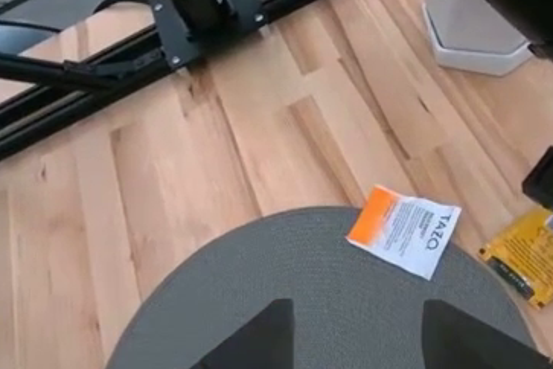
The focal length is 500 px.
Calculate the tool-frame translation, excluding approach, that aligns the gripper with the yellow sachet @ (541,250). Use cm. The gripper should go 16.2 cm to the right and 8.8 cm down.
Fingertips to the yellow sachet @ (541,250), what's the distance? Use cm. Distance from the fingertips to the yellow sachet @ (541,250): 31.5 cm.
